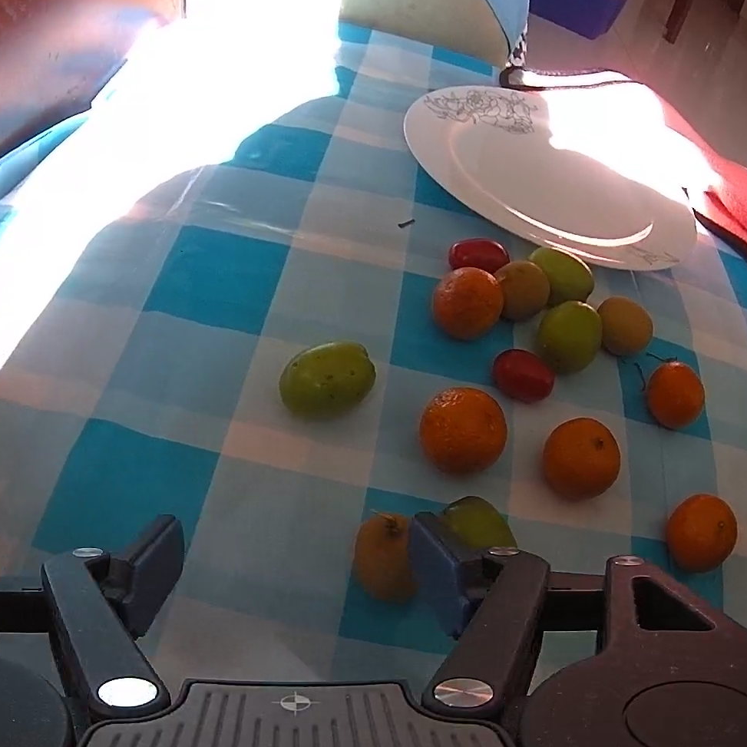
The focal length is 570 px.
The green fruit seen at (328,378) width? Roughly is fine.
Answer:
approx. 4 centimeters
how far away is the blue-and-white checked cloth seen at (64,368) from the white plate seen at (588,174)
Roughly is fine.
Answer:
approx. 35 centimeters
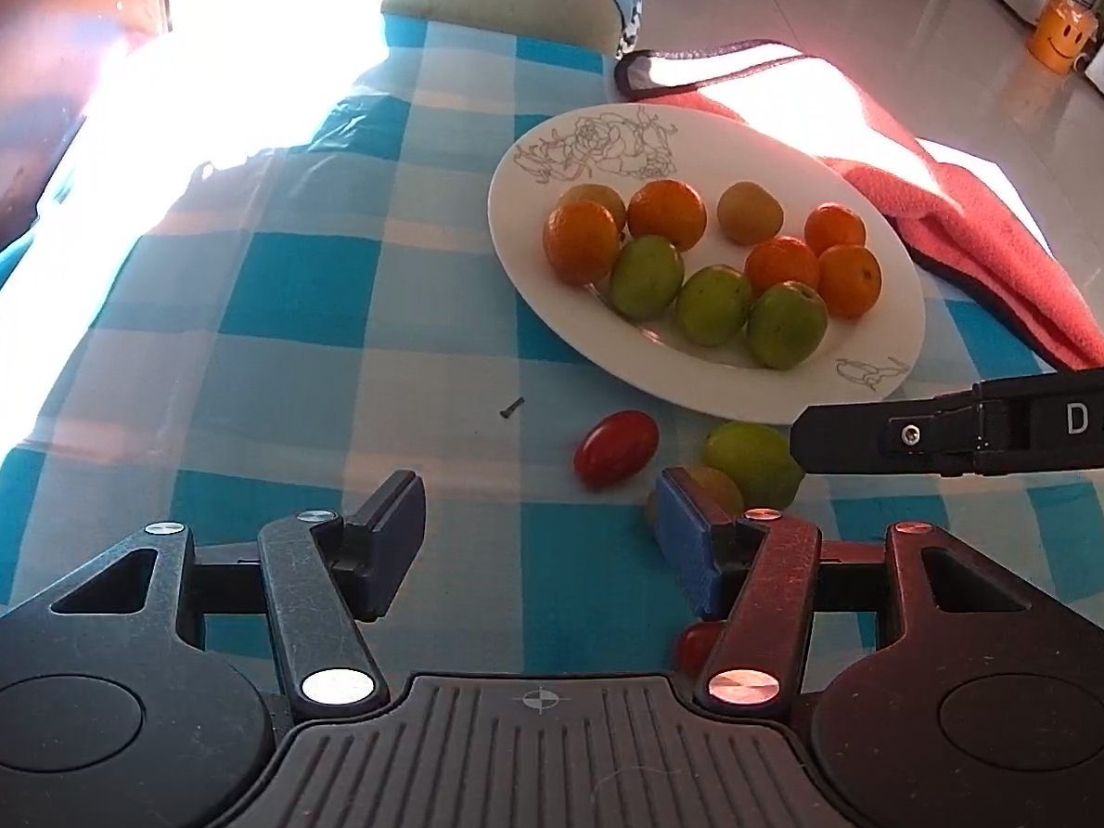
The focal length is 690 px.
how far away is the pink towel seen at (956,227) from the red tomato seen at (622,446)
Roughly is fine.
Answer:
approx. 24 centimeters
